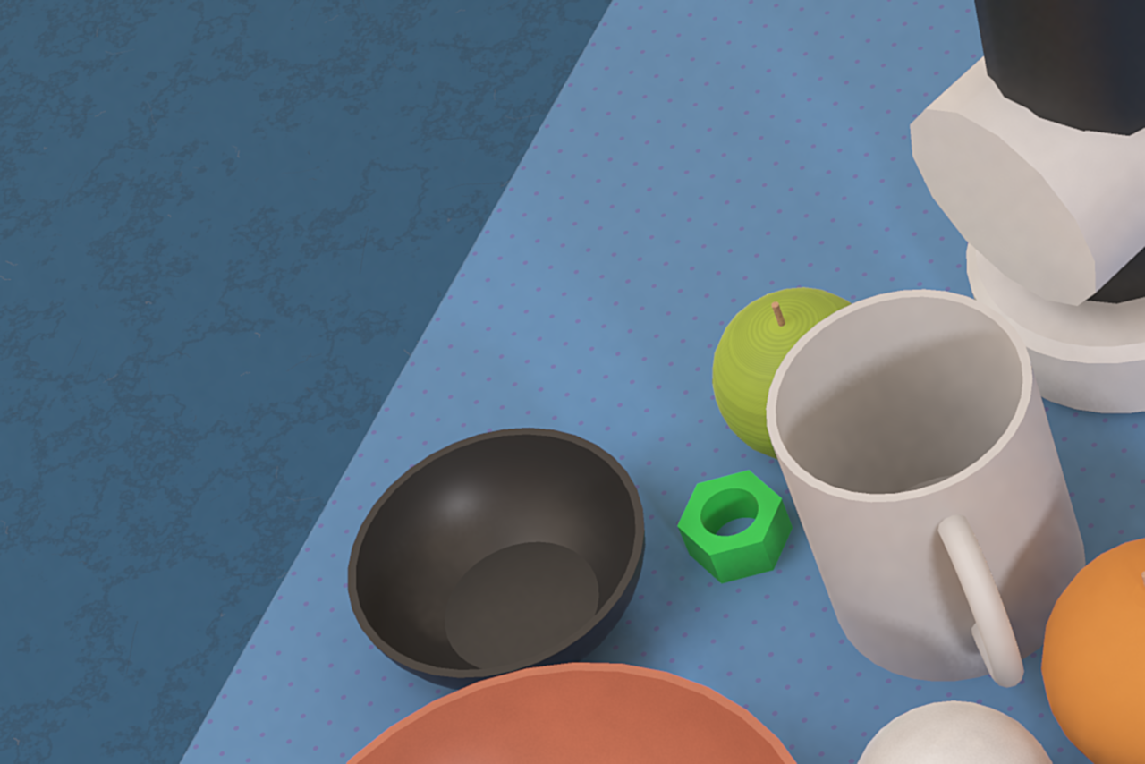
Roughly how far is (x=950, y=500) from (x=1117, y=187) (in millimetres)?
123

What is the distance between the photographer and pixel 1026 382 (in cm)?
124.4

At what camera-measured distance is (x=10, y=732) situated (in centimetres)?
240.3

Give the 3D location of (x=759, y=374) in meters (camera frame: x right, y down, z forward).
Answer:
(0.063, -0.003, 1.339)

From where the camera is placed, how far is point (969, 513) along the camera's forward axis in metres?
1.24

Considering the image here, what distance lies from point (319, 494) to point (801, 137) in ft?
3.36

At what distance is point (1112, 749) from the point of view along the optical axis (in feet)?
3.99

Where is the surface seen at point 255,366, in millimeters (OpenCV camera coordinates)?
(-204, -10, 2541)

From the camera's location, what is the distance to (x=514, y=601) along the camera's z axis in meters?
1.37

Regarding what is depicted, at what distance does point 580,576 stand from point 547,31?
1.33m

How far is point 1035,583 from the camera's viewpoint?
127.9cm

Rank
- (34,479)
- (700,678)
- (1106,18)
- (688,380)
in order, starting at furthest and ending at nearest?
(34,479), (688,380), (700,678), (1106,18)

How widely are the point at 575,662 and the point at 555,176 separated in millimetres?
245

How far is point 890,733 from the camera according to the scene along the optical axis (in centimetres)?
122.0

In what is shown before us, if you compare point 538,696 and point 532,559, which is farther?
point 532,559

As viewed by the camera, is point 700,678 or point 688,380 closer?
point 700,678

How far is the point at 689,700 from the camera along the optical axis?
1.26 metres
